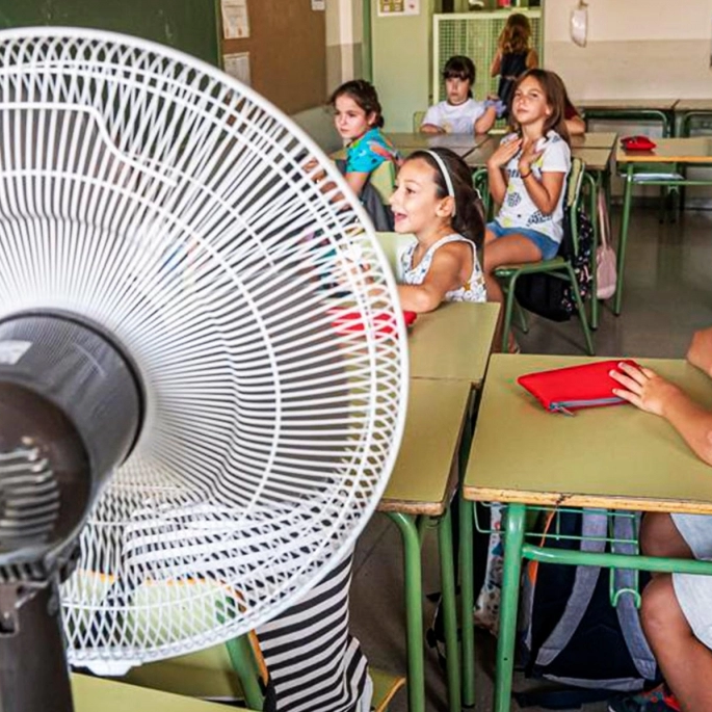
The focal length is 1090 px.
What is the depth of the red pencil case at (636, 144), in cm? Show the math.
Edges: (620, 143), (656, 143)
Physical size ≈ 15.6 cm
Size in the image = 656 - 620 = 36 px
Distance = focal length * physical size / size in the image = 1090 * 15.6 / 36 = 472.3 cm
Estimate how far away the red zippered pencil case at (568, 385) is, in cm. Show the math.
Edges: (517, 382), (633, 363)
Physical size ≈ 18.8 cm
Size in the image = sqrt((633 - 517)^2 + (382 - 363)^2) = 118 px
Distance = focal length * physical size / size in the image = 1090 * 18.8 / 118 = 173.7 cm
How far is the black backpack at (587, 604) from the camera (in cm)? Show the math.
Edges: (582, 511), (582, 706)
Physical size ≈ 36.2 cm
Size in the image = 706 - 511 = 195 px
Distance = focal length * physical size / size in the image = 1090 * 36.2 / 195 = 202.3 cm
